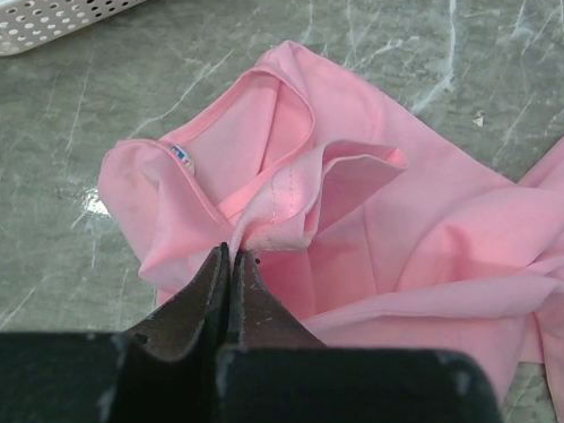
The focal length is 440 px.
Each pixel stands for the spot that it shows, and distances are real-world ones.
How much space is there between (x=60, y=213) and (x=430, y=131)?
0.942 ft

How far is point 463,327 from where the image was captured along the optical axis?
28.6 centimetres

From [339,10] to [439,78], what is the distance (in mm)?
100

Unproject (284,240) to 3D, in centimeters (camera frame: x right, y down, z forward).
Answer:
(0.1, 1.0, 15.1)

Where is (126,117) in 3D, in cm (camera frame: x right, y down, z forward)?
(-12.0, -7.3, 33.2)

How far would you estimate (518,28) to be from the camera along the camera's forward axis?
15.37 inches

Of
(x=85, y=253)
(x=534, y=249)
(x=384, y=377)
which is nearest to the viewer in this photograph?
(x=384, y=377)

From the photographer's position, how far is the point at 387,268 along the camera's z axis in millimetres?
318

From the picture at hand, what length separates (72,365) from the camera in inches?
1.25

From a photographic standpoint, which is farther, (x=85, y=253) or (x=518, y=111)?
(x=518, y=111)

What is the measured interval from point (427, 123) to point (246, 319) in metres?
0.317

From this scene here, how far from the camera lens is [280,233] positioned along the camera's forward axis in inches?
5.94

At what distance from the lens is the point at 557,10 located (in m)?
0.399

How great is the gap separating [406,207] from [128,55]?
244 mm

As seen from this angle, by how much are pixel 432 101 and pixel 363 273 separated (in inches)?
6.20

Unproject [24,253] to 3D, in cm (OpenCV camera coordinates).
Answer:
(-18.5, 3.1, 30.5)

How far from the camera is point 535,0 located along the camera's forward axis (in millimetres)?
398

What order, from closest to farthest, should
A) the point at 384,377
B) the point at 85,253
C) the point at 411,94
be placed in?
the point at 384,377 < the point at 85,253 < the point at 411,94

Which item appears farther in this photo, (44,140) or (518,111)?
(518,111)

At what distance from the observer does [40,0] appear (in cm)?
26.2

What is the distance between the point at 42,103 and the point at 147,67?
0.279 ft

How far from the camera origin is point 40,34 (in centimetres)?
30.4
